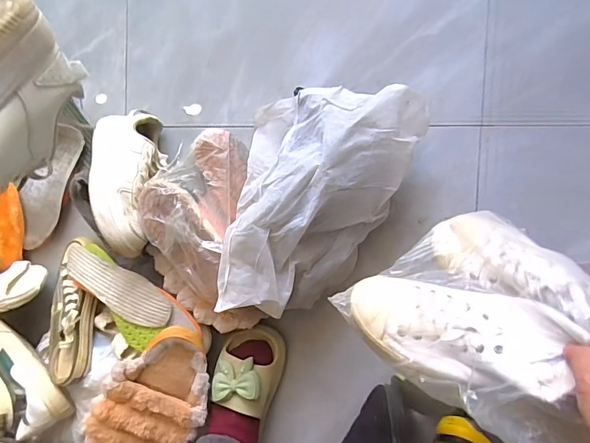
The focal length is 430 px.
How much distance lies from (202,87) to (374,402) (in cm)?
57.1

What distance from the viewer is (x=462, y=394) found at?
0.409 meters

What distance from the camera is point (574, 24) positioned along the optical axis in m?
0.587

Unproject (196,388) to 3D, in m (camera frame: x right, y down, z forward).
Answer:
(-0.152, 0.257, 0.663)

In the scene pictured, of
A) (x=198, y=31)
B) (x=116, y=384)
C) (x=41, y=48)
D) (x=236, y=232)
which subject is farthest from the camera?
(x=198, y=31)

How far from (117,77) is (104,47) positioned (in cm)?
5.7

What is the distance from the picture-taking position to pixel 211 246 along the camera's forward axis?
0.614 m

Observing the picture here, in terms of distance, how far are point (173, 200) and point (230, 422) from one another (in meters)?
0.348

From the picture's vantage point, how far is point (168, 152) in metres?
0.745

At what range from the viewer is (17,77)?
33.7 centimetres

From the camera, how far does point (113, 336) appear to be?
72.5 cm

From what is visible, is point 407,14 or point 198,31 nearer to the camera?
point 407,14

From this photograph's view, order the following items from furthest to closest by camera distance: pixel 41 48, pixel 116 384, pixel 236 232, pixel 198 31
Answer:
pixel 198 31 > pixel 116 384 > pixel 236 232 > pixel 41 48

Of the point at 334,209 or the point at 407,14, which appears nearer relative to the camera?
the point at 334,209

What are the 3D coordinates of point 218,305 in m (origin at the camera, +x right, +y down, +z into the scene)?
(-0.102, 0.113, 0.576)

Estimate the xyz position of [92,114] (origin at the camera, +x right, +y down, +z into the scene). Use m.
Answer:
(-0.360, -0.190, 0.767)

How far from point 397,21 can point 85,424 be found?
2.537 ft

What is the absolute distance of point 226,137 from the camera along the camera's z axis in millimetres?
646

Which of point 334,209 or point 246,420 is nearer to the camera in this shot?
point 334,209

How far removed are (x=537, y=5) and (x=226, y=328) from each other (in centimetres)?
64.8

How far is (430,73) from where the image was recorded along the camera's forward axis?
64.4 cm

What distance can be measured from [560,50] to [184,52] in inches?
22.44

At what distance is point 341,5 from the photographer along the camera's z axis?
2.158 feet
